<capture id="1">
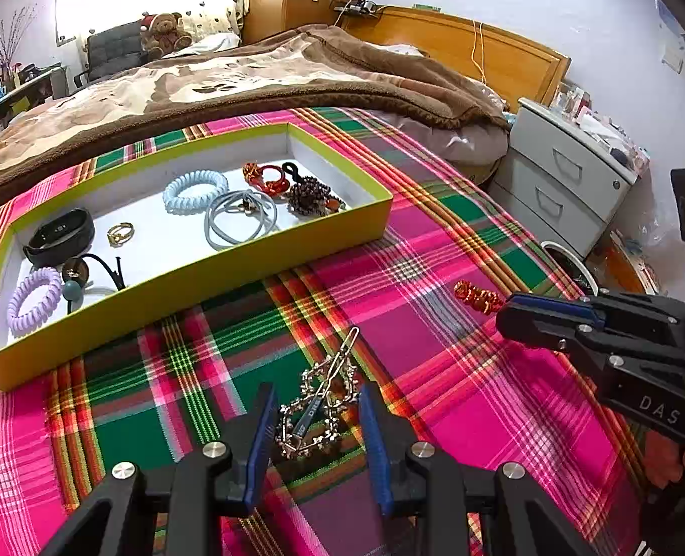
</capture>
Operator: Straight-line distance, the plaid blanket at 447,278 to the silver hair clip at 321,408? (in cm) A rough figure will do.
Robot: 12 centimetres
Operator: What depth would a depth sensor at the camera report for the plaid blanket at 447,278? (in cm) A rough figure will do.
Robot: 20 centimetres
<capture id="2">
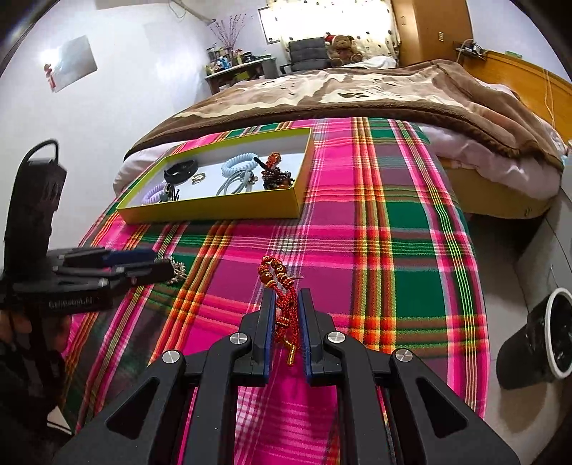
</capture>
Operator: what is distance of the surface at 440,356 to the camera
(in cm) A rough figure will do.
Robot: 9 centimetres
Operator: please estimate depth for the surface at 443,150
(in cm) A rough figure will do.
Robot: 39 centimetres
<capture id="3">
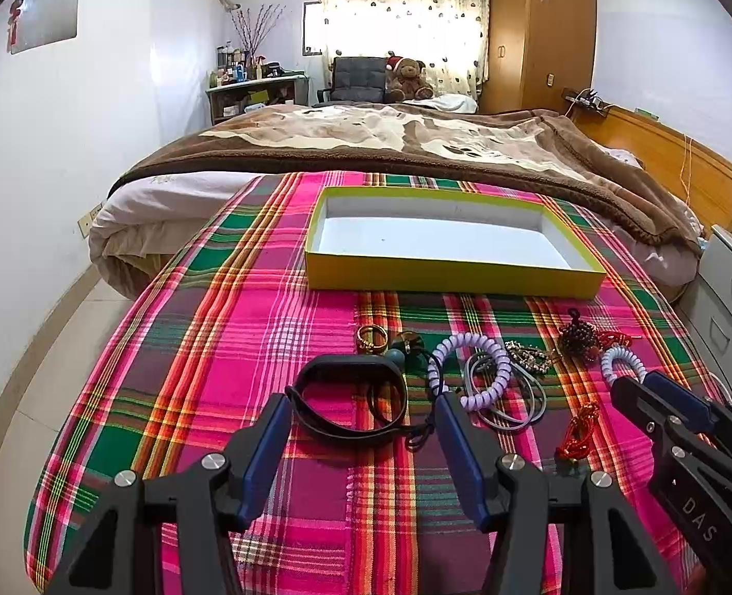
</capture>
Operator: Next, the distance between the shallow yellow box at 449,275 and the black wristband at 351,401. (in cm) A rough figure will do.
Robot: 12 centimetres
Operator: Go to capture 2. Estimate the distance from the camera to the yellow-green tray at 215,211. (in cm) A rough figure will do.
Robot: 22 centimetres
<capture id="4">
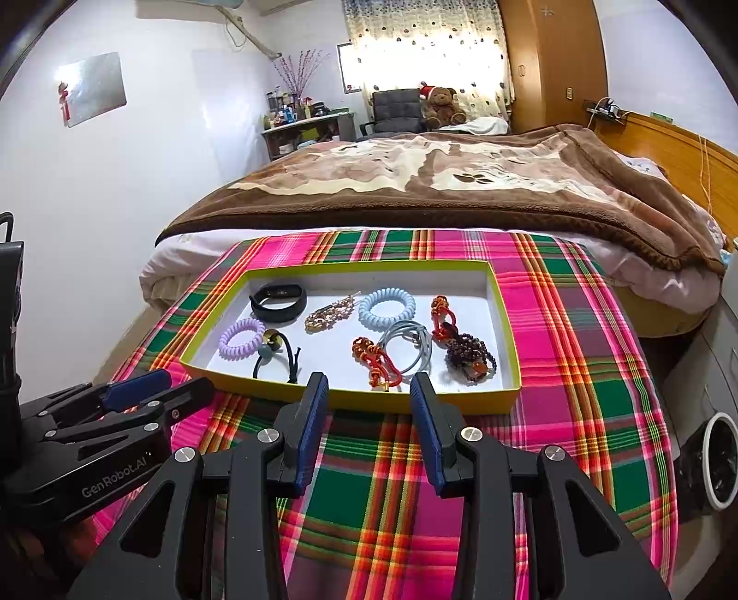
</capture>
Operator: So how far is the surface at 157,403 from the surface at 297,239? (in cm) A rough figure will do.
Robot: 36 centimetres
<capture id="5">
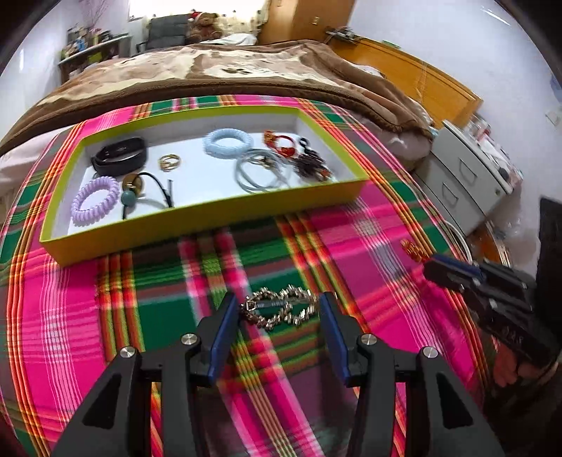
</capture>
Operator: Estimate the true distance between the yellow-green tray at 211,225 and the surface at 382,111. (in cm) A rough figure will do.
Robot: 72 centimetres
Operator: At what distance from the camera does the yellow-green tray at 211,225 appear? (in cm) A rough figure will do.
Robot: 15 centimetres
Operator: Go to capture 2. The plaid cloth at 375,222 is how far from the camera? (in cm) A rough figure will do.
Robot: 18 centimetres
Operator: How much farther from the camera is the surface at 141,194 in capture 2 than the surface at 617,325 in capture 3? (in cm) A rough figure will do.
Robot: 8 centimetres
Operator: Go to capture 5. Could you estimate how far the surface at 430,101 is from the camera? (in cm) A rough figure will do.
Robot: 82 centimetres
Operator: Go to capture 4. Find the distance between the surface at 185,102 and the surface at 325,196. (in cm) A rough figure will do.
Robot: 150 centimetres
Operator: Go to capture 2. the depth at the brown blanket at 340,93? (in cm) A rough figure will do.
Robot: 75 centimetres
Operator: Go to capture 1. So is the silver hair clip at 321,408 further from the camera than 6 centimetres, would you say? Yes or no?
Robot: yes
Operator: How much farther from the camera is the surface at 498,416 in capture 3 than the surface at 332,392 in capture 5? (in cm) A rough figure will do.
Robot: 6 centimetres
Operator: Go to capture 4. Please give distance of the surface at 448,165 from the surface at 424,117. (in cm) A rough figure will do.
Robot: 148 centimetres
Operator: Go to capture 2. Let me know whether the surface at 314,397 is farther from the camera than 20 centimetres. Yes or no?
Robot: no
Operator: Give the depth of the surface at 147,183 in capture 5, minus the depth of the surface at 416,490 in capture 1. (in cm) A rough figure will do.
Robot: 10 centimetres
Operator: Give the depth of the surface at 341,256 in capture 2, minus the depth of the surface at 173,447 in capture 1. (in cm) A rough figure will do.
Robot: 6 centimetres
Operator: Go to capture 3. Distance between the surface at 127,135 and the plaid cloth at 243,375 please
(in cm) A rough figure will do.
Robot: 176 centimetres
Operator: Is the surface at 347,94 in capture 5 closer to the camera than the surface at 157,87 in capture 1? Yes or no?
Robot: yes
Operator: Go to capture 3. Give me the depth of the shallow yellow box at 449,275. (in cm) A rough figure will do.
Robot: 24 centimetres
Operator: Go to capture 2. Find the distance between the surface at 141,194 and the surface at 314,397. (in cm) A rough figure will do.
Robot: 37 centimetres
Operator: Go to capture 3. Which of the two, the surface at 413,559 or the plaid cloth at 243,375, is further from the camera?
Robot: the plaid cloth at 243,375
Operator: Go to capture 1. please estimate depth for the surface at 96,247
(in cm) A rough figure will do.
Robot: 17 centimetres
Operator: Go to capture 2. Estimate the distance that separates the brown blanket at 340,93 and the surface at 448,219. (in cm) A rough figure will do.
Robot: 84 centimetres
